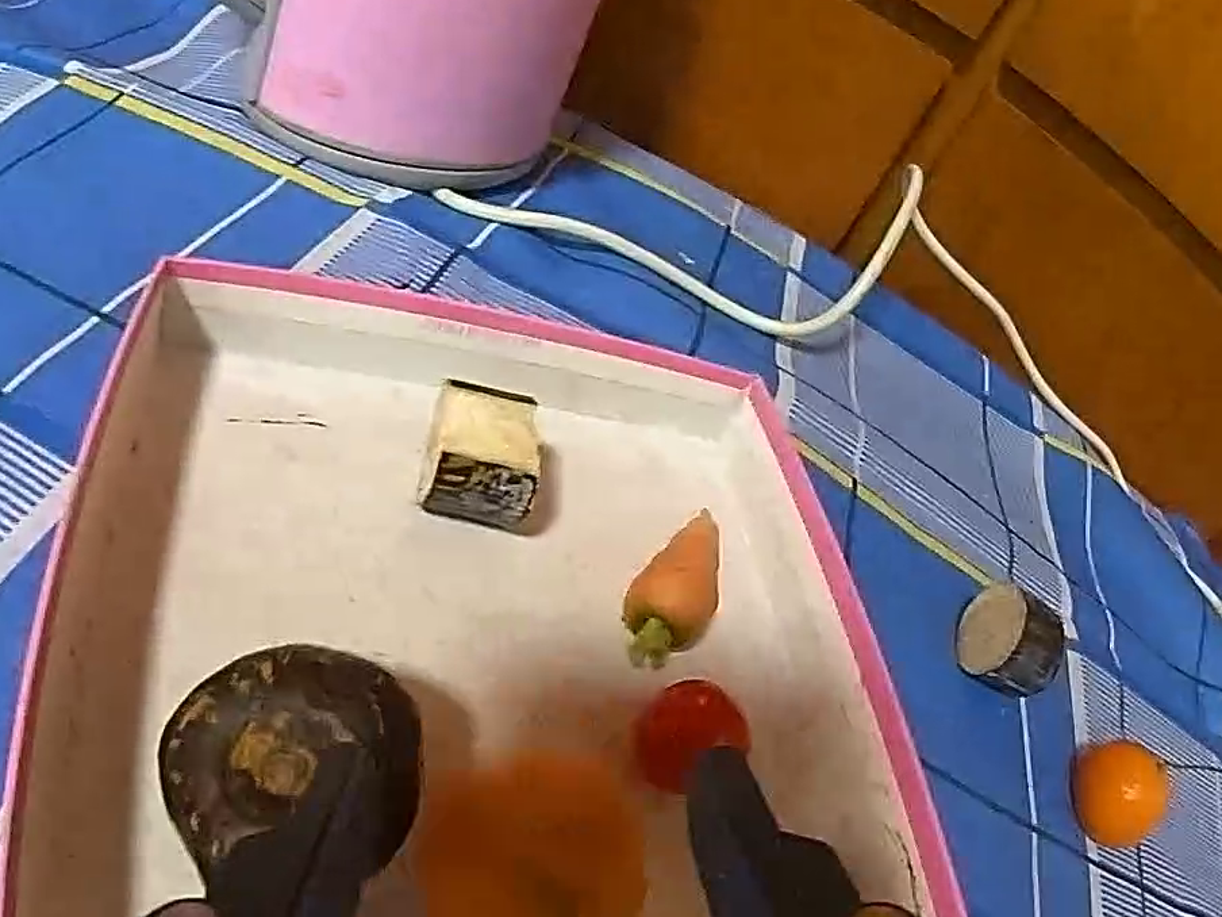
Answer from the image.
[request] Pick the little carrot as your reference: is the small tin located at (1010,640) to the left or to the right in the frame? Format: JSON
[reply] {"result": "right"}
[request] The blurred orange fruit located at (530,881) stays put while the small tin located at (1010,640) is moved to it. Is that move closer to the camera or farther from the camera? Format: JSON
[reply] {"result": "closer"}
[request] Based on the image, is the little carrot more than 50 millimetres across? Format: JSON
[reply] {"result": false}
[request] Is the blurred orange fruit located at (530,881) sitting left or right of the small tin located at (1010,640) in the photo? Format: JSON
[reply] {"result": "left"}
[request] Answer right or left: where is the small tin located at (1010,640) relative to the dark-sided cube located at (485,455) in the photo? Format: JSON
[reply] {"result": "right"}
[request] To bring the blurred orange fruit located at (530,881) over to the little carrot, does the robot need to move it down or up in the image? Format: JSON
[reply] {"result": "up"}
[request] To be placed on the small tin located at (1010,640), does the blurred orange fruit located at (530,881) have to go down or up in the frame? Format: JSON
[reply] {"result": "up"}
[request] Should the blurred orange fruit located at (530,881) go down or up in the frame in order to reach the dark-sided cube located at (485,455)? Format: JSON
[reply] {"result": "up"}
